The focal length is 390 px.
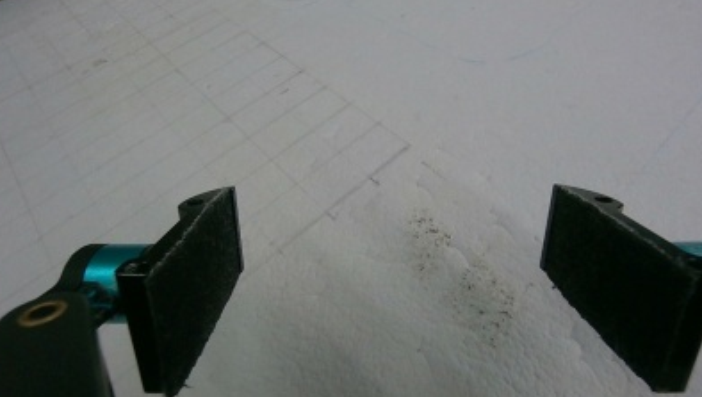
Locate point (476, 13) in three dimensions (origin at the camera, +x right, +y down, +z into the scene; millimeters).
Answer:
(72, -106, 219)

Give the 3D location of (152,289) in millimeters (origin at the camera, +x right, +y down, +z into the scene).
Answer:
(-32, 15, 63)

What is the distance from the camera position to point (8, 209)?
0.573 ft

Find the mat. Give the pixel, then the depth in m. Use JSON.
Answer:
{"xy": [458, 266], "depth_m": 0.136}

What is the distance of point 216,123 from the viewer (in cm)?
19.1

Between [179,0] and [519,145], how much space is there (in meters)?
0.24

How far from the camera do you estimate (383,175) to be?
0.16 metres

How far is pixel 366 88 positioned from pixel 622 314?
15.0 centimetres

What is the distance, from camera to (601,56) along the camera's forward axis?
18.9 cm

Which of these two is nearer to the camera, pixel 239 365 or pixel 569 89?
pixel 239 365

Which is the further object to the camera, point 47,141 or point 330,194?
point 47,141

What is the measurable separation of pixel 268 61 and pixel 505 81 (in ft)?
0.41

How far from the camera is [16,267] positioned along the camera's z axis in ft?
0.51

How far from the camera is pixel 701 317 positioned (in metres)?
0.06

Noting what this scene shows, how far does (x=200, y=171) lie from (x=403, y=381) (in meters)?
0.12

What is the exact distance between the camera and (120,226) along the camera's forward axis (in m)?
0.16

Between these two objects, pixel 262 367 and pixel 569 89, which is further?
pixel 569 89

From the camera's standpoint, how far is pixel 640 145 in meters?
0.16
